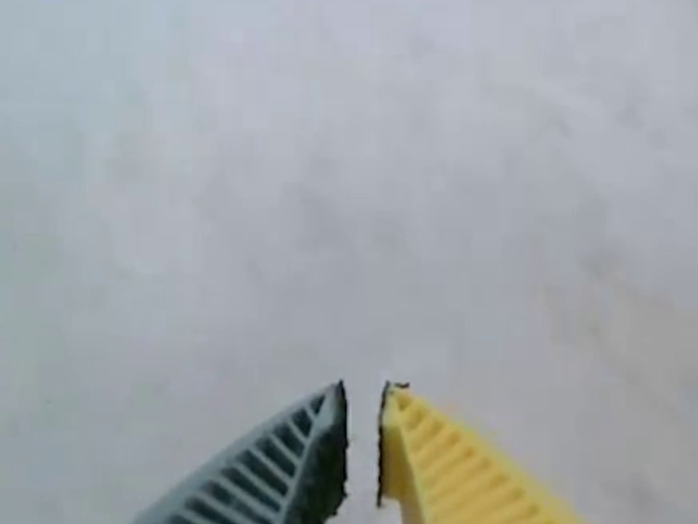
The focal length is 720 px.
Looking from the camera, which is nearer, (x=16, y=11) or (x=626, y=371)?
(x=626, y=371)

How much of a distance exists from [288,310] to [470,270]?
4.5cm

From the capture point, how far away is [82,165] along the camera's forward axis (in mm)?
203

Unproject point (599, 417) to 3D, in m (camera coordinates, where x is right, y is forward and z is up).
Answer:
(0.055, 0.154, -0.034)

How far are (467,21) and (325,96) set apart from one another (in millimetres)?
43

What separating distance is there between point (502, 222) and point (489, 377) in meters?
0.038

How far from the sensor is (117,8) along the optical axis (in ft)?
0.717

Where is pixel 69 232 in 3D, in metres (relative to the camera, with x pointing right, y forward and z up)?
(-0.074, 0.197, 0.008)

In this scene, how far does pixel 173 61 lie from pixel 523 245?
0.112m

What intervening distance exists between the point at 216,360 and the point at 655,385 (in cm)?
10.2

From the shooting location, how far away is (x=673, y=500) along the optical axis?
14.6cm

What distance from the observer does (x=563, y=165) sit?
0.173 metres

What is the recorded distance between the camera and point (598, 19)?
0.600 feet

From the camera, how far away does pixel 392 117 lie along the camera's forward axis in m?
0.187

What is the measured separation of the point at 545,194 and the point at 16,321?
0.138 m

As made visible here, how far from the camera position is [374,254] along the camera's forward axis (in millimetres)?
176

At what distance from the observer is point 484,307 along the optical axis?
6.53 inches

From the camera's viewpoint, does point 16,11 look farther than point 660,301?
Yes

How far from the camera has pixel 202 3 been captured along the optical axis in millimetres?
212

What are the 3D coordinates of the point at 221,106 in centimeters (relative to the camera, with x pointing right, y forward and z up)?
(-3.5, 20.0, 4.2)
